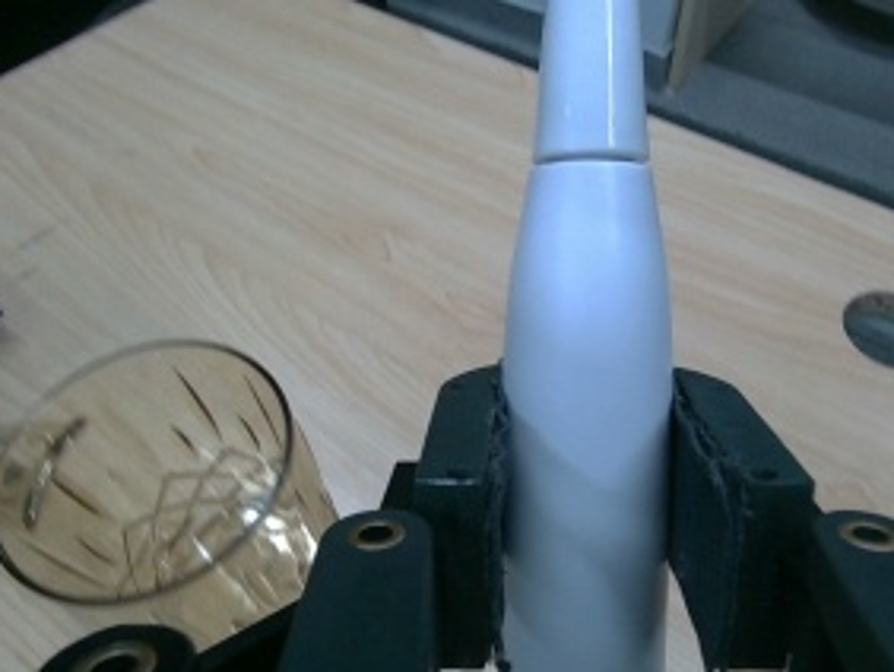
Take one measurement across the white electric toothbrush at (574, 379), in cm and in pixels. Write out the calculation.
Actual span ~ 2.2 cm
Endpoints: (505, 379), (670, 381)
Span in pixels = sqrt((670 - 505)**2 + (381 - 379)**2) = 165 px
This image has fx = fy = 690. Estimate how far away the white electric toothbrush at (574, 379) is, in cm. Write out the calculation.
Distance = focal length * actual span / span in pixels = 690 * 2.2 / 165 = 9.2 cm
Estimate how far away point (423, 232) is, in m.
0.366
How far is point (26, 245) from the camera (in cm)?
36.3
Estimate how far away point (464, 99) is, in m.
0.434
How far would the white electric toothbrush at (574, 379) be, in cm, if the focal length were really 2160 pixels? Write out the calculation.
Distance = focal length * actual span / span in pixels = 2160 * 2.2 / 165 = 28.8 cm
